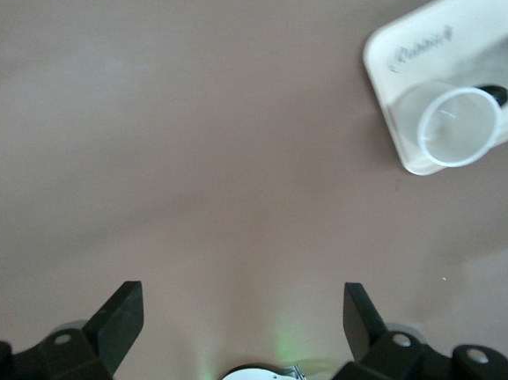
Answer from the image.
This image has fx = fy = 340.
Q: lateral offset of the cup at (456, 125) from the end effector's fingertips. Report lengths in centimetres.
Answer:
27.6 centimetres to the right.
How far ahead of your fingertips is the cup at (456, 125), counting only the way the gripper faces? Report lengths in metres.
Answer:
0.317 metres along the approach axis.
